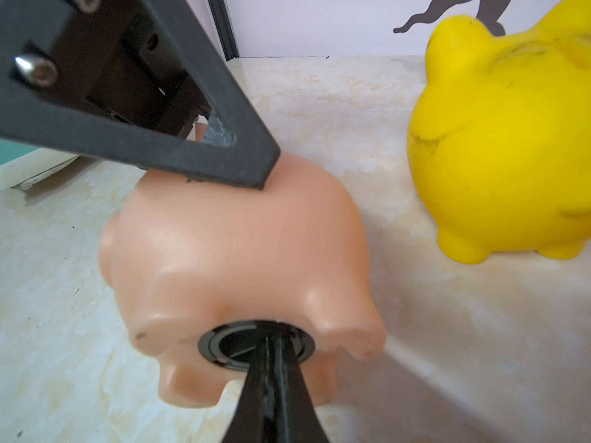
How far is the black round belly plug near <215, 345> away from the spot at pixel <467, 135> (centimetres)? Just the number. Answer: 14.3
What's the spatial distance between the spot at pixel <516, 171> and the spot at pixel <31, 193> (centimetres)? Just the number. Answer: 55.9
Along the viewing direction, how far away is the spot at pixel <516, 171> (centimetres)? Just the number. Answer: 11.6
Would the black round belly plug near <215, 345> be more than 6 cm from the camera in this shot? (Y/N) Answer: Y
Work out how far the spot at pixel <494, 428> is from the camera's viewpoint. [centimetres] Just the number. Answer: 11.8
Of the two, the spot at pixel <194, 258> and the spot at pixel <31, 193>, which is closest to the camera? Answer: spot at pixel <194, 258>
